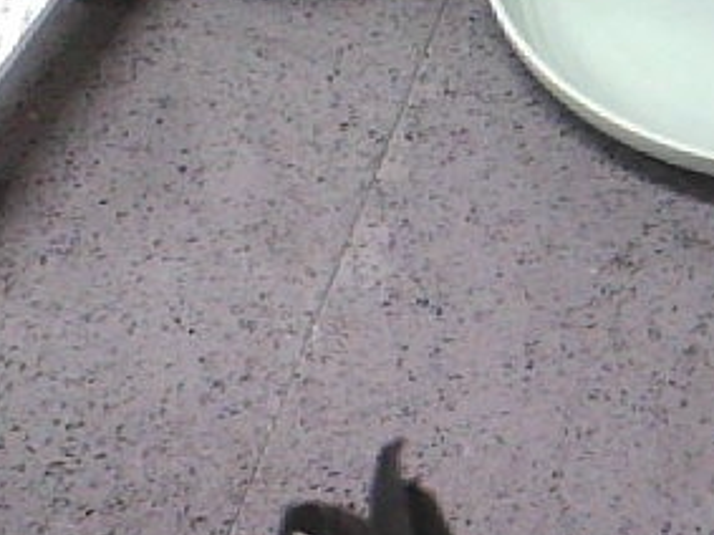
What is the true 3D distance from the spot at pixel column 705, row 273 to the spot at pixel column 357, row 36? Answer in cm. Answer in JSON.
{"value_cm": 14.8}

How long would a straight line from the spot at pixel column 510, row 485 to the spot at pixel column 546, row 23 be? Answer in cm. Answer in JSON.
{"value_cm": 17.3}

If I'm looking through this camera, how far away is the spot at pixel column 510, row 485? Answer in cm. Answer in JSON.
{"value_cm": 34.3}

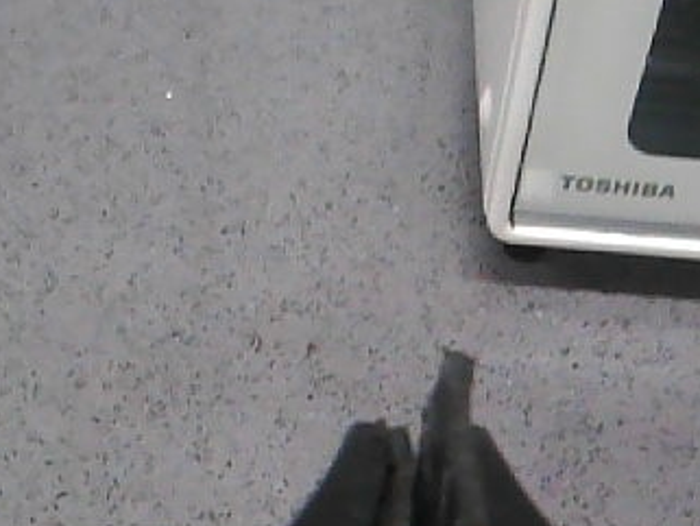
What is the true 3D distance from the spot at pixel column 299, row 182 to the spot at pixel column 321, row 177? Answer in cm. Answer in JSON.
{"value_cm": 0.9}

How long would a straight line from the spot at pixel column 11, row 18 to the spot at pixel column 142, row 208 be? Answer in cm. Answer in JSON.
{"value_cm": 16.0}

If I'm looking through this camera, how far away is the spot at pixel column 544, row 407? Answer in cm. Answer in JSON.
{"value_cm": 36.0}

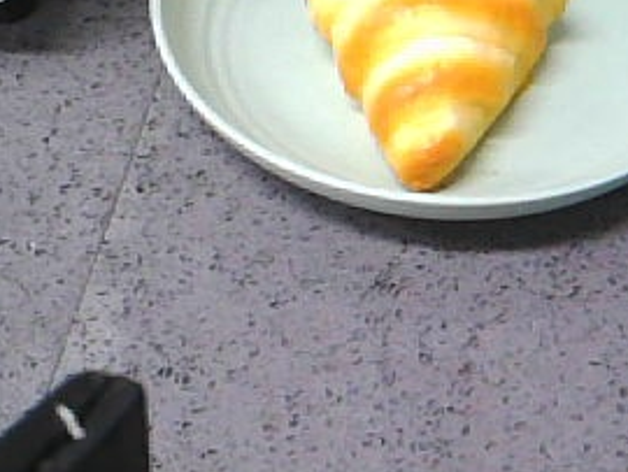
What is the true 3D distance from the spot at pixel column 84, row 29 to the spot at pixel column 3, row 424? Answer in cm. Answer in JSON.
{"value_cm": 15.2}

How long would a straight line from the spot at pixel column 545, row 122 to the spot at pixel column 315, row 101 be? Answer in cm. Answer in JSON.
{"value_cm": 7.4}

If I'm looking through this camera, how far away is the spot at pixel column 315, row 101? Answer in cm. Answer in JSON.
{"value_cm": 36.7}

